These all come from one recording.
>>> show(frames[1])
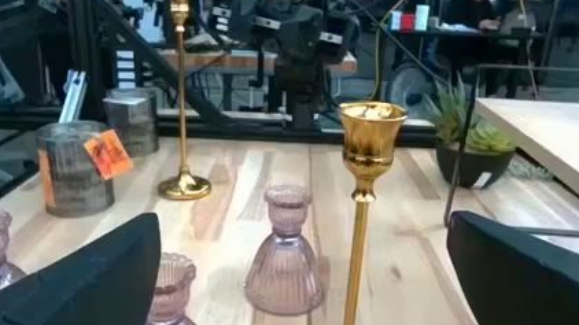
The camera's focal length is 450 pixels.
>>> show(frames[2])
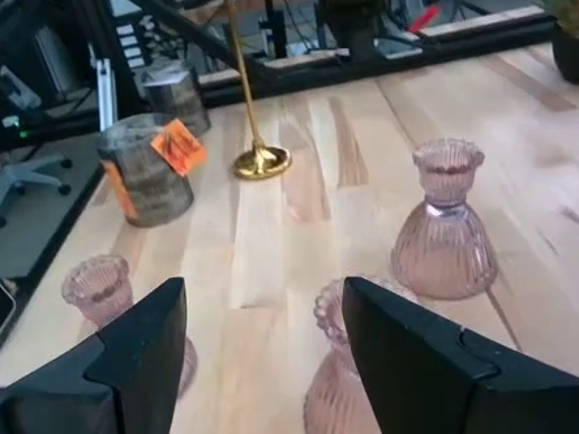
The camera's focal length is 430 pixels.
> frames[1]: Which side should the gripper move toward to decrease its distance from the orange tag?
Left
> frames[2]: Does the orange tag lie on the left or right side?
Left
